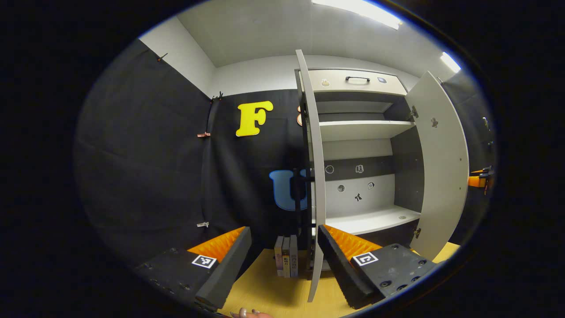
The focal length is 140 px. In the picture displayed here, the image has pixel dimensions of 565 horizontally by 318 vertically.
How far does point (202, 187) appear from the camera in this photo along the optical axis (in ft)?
2.410

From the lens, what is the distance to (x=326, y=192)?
71.1cm

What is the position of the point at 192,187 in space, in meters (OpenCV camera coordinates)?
(-0.491, 0.166, 0.653)

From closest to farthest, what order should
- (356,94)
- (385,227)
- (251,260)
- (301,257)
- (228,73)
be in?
(385,227) → (356,94) → (301,257) → (251,260) → (228,73)

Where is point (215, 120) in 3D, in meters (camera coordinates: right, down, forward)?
(-0.464, -0.319, 0.880)

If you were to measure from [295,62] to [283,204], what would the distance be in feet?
5.591

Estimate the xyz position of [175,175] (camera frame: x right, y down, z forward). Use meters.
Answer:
(-0.521, 0.082, 0.544)

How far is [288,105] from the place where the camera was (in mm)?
987

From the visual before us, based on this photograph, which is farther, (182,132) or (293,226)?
(293,226)

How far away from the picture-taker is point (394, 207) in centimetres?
56.9

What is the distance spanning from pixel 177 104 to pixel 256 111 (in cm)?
56.8

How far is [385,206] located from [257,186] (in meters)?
0.811

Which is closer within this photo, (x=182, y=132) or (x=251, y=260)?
(x=182, y=132)

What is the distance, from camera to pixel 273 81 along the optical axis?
1.222m

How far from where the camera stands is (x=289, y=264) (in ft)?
1.667

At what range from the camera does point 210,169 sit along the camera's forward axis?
79.8 cm

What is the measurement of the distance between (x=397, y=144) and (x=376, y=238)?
0.611 m

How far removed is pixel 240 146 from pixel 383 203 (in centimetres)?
97.7

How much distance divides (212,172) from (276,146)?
46.0 centimetres

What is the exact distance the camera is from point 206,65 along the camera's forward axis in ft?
4.177

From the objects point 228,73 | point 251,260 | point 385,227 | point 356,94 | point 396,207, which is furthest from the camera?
point 228,73

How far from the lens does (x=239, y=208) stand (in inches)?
32.78

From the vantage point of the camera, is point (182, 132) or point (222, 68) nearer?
point (182, 132)
